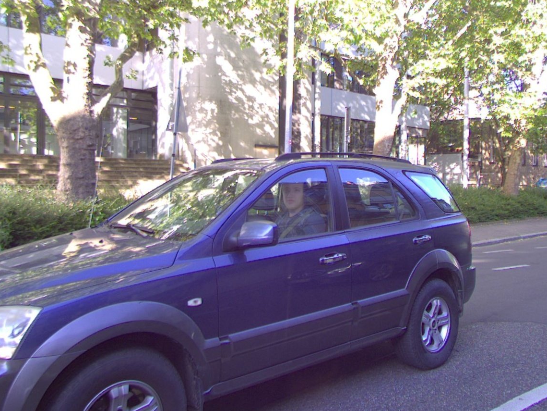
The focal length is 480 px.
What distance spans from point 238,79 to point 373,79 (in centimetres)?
757

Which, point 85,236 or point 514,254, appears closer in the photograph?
point 85,236

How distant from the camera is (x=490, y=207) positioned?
1733 centimetres

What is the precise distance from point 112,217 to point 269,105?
17.3 m

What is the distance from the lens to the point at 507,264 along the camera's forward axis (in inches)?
356

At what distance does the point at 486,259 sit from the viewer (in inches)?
381

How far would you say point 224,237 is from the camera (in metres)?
4.53

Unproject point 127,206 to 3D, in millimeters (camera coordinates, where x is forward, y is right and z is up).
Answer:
(3904, -1194, -3)

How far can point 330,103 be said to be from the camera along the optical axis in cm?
2979

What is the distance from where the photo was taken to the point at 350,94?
30981 millimetres

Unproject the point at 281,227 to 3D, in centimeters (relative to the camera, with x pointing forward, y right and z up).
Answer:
(368, 6, -16)

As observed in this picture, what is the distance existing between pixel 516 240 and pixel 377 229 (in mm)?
11473

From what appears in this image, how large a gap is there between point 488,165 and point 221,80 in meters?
38.1

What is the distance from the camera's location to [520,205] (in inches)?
728

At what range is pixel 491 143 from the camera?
160 ft

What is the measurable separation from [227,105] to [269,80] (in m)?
2.50

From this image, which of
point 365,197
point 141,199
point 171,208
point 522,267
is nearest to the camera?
point 171,208

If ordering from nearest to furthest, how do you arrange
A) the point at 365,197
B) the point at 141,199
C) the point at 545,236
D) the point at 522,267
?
the point at 141,199, the point at 365,197, the point at 522,267, the point at 545,236

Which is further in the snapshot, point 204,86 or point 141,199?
point 204,86

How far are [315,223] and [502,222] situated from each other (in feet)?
51.8

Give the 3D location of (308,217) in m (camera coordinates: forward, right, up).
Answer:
(3.54, 0.25, -0.08)

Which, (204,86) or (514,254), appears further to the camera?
(204,86)

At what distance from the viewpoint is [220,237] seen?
4.58m
